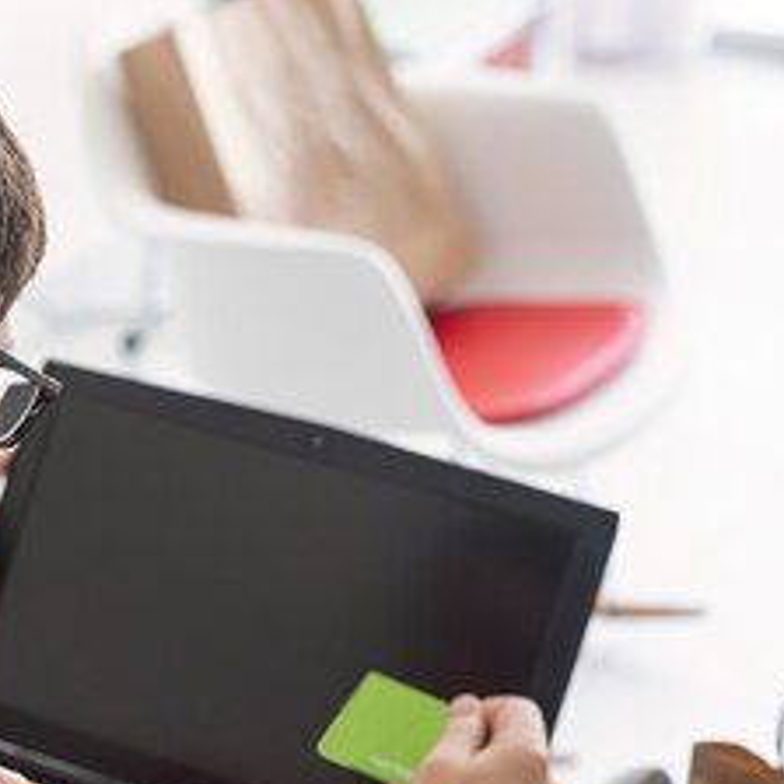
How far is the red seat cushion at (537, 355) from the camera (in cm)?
346.1
